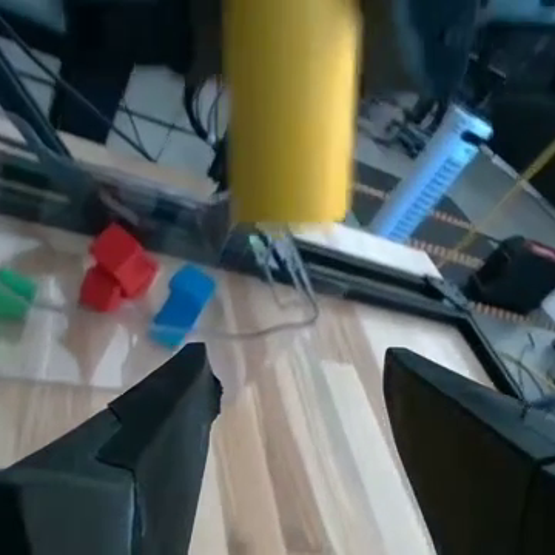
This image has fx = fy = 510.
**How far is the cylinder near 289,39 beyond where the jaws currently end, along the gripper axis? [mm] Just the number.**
14

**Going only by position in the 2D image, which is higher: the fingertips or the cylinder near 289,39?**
the cylinder near 289,39

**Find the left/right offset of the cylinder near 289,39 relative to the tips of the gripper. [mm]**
left by 4

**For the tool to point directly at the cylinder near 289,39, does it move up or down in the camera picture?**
up

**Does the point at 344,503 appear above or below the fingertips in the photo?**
below

